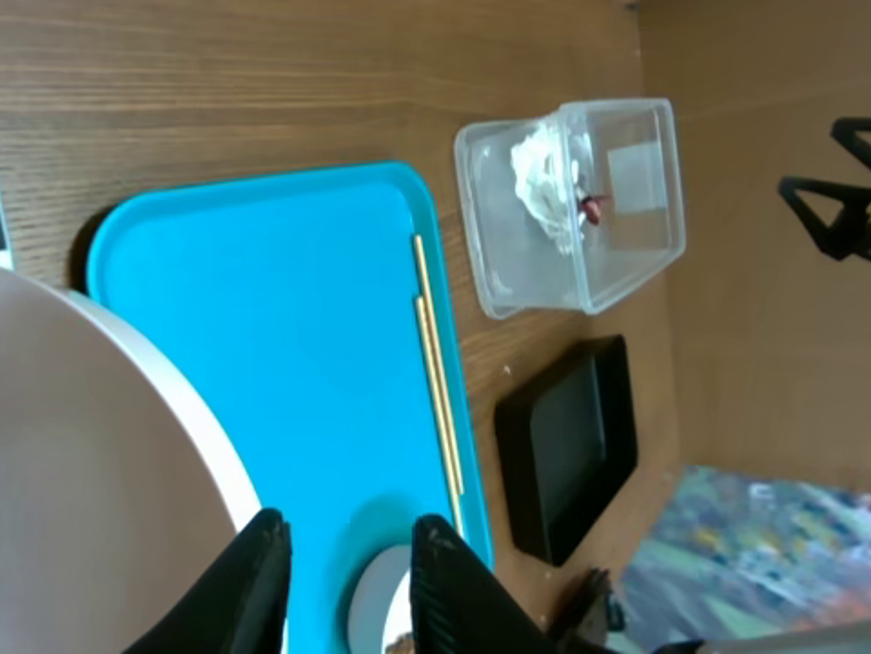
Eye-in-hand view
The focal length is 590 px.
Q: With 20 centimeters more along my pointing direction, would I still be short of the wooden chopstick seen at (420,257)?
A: yes
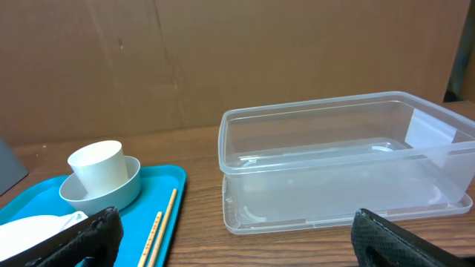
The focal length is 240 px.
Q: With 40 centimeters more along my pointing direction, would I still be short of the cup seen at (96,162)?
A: no
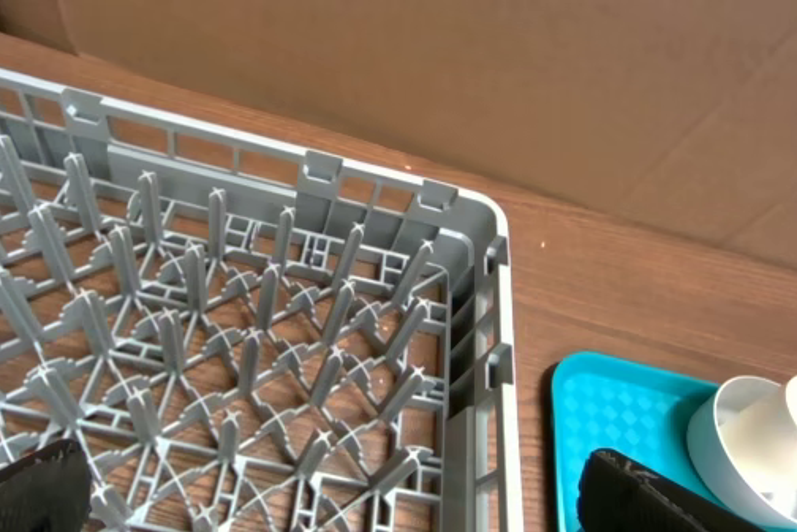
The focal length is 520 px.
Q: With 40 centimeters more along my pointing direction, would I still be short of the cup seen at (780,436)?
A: no
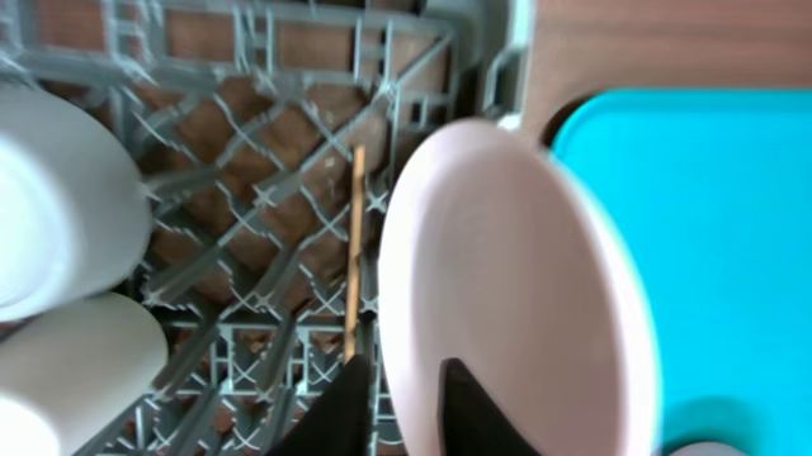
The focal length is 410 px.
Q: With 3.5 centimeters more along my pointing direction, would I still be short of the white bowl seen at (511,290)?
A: yes
